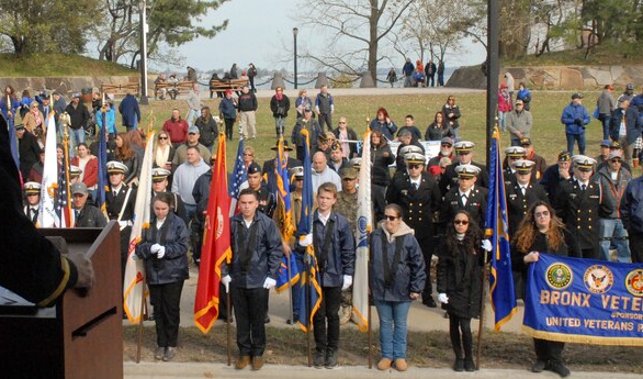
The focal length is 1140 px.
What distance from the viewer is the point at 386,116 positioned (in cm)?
2514

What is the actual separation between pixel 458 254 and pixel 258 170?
185 inches

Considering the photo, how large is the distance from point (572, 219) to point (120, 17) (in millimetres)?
46700

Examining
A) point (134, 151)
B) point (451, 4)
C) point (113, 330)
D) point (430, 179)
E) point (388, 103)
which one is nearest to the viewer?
point (113, 330)

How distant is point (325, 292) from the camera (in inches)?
531

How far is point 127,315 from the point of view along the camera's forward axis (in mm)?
13861

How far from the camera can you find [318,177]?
16.7 metres

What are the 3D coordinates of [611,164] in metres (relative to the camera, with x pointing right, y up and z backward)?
(4.14, 0.36, -16.82)

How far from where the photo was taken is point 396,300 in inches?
515

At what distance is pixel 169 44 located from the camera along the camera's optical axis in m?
57.6

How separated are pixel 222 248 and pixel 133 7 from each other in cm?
4686

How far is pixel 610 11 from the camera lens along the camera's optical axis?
50.6 m

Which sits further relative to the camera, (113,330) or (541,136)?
(541,136)

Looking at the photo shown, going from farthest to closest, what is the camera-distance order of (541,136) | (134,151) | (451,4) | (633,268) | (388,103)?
(451,4) > (388,103) > (541,136) > (134,151) > (633,268)

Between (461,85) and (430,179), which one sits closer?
(430,179)

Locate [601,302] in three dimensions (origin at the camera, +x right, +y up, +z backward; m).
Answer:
(3.09, -1.25, -12.97)

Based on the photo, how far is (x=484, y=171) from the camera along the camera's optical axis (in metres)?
19.2

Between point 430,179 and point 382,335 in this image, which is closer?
point 382,335

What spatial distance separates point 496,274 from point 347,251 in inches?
68.9

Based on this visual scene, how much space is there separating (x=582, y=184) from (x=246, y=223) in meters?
4.98

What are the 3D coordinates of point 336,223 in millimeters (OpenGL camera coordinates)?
(171, -403, -13607)

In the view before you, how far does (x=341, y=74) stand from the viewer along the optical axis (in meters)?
56.5

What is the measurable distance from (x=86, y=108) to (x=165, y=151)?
32.3 feet
